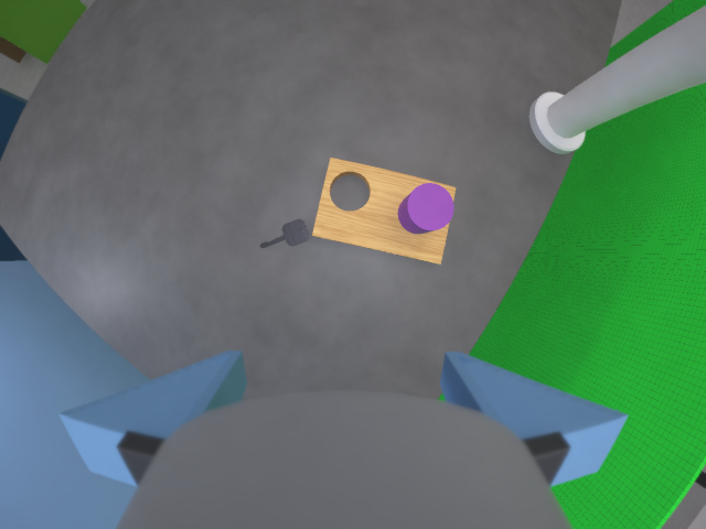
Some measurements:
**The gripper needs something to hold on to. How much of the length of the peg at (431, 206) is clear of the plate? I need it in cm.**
6

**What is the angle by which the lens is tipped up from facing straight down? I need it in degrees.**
2

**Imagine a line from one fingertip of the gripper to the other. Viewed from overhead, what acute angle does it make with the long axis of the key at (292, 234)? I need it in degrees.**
21

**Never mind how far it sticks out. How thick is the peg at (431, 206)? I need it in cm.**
5

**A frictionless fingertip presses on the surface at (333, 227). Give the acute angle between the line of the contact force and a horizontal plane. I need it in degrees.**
90

